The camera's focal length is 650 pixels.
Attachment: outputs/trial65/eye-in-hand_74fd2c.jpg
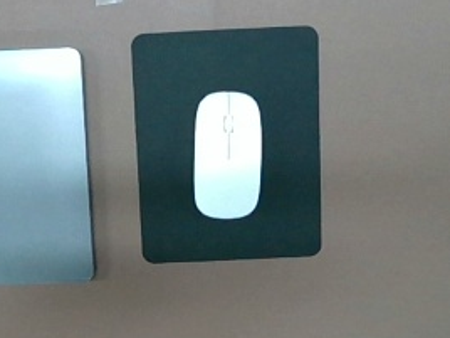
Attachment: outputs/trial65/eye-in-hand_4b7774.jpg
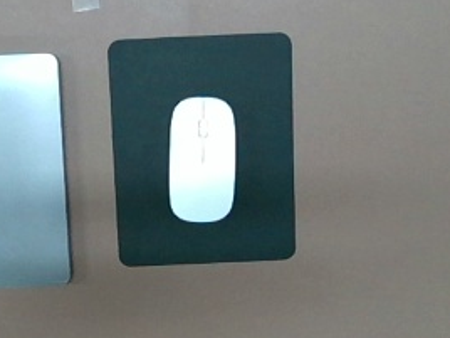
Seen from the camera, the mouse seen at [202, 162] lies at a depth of 23.3 inches.
